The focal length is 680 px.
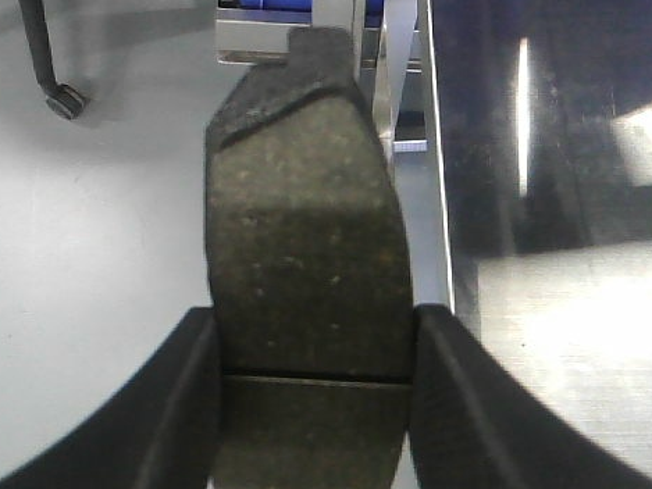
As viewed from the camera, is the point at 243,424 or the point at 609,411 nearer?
the point at 243,424

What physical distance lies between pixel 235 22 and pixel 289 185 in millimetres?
826

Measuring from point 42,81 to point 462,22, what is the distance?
100.2cm

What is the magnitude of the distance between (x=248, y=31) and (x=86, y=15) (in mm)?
585

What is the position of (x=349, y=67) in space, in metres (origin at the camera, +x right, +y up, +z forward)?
(0.004, 0.030, 0.115)

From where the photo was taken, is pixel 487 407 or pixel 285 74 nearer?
pixel 487 407

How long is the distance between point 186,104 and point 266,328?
3.967 feet

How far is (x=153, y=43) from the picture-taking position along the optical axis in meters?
1.30

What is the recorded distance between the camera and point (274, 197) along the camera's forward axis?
10.7 centimetres

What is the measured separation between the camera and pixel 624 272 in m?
0.34

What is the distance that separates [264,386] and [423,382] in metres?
0.03

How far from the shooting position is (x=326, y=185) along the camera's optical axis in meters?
0.11

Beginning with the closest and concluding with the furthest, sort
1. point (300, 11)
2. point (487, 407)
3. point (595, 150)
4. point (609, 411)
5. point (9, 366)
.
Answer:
1. point (487, 407)
2. point (609, 411)
3. point (595, 150)
4. point (300, 11)
5. point (9, 366)

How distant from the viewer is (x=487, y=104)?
1.226 ft

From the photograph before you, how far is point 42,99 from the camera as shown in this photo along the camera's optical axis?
1263 mm

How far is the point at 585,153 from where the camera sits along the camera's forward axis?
14.36 inches

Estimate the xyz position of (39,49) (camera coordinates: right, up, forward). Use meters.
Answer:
(-0.503, 0.343, 1.178)

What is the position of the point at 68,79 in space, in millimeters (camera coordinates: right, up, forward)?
(-487, 312, 1276)

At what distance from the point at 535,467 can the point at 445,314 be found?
0.137 ft

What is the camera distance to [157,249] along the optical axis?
46.70 inches

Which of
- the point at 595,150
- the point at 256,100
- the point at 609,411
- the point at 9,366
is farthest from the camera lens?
the point at 9,366

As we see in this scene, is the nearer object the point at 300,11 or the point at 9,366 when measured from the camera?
the point at 300,11

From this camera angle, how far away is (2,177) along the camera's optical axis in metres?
1.22
